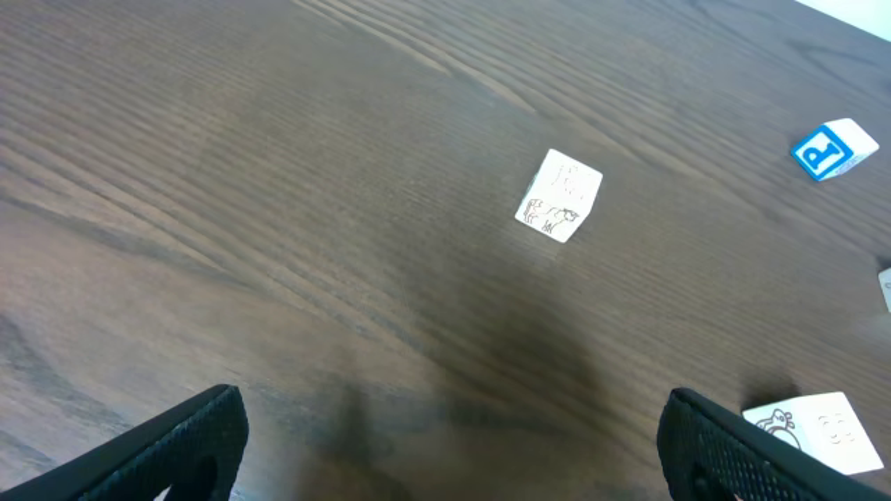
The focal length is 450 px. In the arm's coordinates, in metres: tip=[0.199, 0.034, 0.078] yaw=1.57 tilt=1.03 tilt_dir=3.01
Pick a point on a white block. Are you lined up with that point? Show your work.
White block: at (558, 201)
Going straight down, the gripper lands at: (392, 462)
Gap right in the picture ~ 0.068 m
Gap up in the picture ~ 0.113 m
Picture right, in the arm's axes = (cos(yaw), sin(yaw)) = (cos(1.57), sin(1.57)) = (0.001, 1.000)
Picture up, in the arm's axes = (-sin(yaw), cos(yaw)) = (-1.000, 0.001)
Move = gap right * picture right + gap up * picture up = 0.068 * (0.001, 1.000) + 0.113 * (-1.000, 0.001) = (-0.113, 0.068) m
New position = tip + move = (0.199, 0.034) + (-0.113, 0.068) = (0.086, 0.102) m
Distance to move = sqrt((-0.113)**2 + 0.068**2) = 0.132 m
Lined up (within 0.02 m)? 0.132 >= 0.02, so no
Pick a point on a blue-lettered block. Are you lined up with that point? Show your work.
Blue-lettered block: at (837, 146)
Going straight down, the gripper lands at: (392, 462)
Gap right in the picture ~ 0.281 m
Gap up in the picture ~ 0.198 m
Picture right, in the arm's axes = (cos(yaw), sin(yaw)) = (cos(1.57), sin(1.57)) = (0.001, 1.000)
Picture up, in the arm's axes = (-sin(yaw), cos(yaw)) = (-1.000, 0.001)
Move = gap right * picture right + gap up * picture up = 0.281 * (0.001, 1.000) + 0.198 * (-1.000, 0.001) = (-0.198, 0.281) m
New position = tip + move = (0.199, 0.034) + (-0.198, 0.281) = (0.001, 0.315) m
Distance to move = sqrt((-0.198)**2 + 0.281**2) = 0.344 m
Lined up (within 0.02 m)? 0.344 >= 0.02, so no
